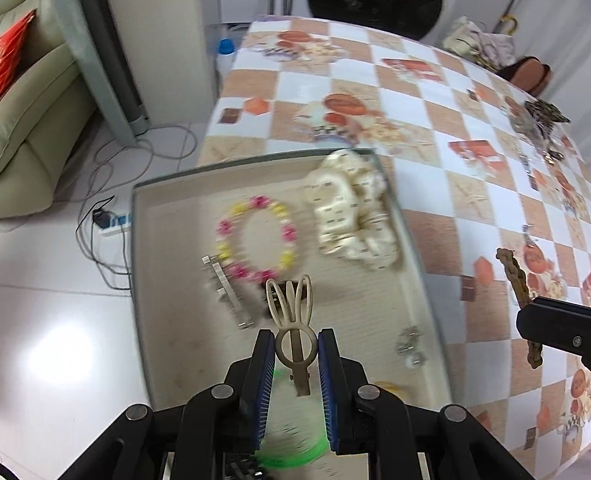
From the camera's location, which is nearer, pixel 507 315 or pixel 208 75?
pixel 507 315

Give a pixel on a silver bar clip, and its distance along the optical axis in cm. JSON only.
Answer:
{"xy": [225, 291], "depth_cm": 20.4}

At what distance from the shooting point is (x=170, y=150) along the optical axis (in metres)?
0.95

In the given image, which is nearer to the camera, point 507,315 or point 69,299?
point 507,315

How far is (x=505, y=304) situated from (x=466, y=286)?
0.199 ft

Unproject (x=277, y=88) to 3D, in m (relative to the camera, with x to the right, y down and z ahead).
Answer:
(-0.022, -0.187, 0.312)

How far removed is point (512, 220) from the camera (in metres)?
0.28

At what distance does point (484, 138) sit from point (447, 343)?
12.07 inches

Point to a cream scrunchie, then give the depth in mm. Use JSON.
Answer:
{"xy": [351, 212], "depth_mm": 199}

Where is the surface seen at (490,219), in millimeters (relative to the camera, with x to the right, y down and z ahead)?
(226, -29, 273)

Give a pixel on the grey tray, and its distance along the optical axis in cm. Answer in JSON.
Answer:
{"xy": [142, 273], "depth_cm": 19.1}

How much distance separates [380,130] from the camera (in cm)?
30.0

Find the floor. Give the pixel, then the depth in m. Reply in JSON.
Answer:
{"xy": [110, 209], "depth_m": 0.834}

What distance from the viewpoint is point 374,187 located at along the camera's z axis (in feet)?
0.70

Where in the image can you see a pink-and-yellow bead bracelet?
[255, 238]

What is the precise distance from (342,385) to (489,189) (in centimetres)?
33.1

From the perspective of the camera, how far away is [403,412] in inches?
2.52

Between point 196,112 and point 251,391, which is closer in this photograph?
point 251,391

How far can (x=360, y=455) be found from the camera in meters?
0.17

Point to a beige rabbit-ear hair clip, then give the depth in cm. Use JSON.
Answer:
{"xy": [291, 319], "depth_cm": 12.6}

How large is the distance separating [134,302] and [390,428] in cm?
17.7

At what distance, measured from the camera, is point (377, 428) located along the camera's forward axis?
60 mm

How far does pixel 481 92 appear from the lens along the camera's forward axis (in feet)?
1.25
